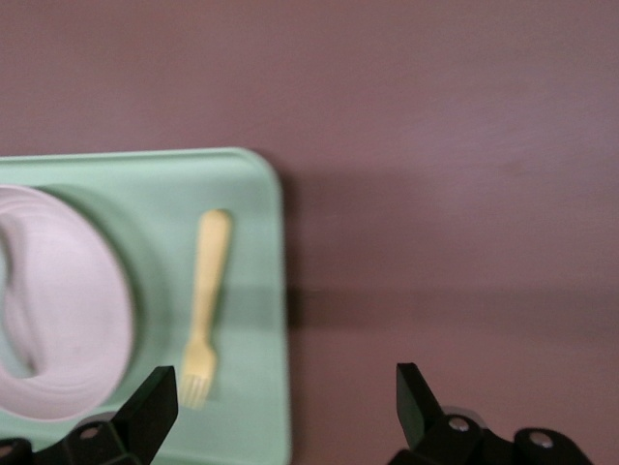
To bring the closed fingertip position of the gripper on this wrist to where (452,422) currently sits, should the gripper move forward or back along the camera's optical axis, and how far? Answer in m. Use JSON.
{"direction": "back", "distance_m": 0.060}

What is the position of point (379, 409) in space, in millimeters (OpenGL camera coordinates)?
(50, -131, -278)

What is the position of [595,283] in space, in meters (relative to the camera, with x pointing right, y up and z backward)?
(0.179, -0.031, -0.234)

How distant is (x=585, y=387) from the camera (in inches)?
9.69

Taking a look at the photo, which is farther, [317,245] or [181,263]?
[181,263]

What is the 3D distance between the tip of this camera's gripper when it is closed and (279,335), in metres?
0.12

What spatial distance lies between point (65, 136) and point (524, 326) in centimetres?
36.6

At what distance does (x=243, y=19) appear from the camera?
250 millimetres

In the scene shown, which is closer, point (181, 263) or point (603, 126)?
point (603, 126)

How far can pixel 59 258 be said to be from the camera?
12.15 inches

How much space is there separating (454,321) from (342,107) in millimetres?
163

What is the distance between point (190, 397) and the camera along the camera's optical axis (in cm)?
30.8

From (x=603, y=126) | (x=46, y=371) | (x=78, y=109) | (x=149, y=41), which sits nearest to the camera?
(x=603, y=126)

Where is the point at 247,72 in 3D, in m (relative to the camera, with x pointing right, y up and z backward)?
(-0.044, 0.111, -0.255)

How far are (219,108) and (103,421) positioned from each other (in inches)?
8.26

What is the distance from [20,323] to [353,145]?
32.4 cm

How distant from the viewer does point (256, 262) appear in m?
0.28

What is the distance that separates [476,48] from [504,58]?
0.02m

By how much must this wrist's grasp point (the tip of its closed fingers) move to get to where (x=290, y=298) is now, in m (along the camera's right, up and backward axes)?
(-0.005, 0.012, -0.113)

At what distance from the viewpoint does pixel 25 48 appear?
0.939 ft

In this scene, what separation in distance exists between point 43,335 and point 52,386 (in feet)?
0.16

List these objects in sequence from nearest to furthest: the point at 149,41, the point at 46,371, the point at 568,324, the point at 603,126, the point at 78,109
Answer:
the point at 603,126 < the point at 568,324 < the point at 149,41 < the point at 78,109 < the point at 46,371

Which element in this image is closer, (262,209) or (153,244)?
(262,209)

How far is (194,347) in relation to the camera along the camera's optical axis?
0.972 ft

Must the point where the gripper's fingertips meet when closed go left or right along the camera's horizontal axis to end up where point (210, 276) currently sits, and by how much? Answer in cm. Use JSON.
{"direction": "left", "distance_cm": 6.6}

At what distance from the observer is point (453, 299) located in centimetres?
25.4

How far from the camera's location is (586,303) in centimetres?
23.7
